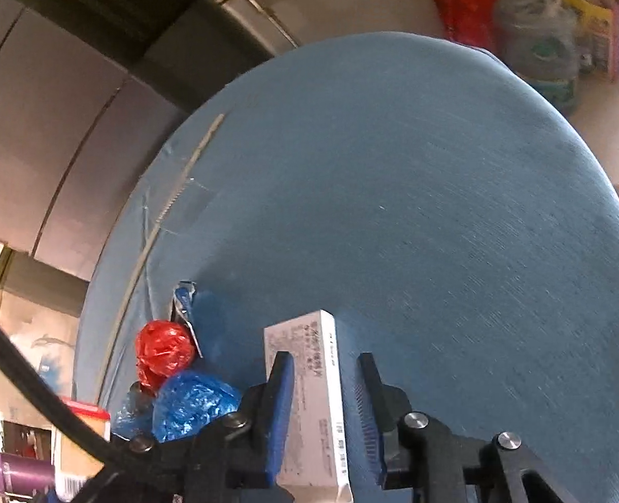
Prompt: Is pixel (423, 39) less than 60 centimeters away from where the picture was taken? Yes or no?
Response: yes

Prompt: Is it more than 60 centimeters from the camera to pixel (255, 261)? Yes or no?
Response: no

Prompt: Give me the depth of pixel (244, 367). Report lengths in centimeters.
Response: 21.9 centimeters

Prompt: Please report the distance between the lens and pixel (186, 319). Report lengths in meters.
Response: 0.248 meters

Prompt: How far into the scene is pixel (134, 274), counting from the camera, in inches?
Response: 16.2 inches

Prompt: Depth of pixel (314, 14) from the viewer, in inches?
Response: 23.0 inches

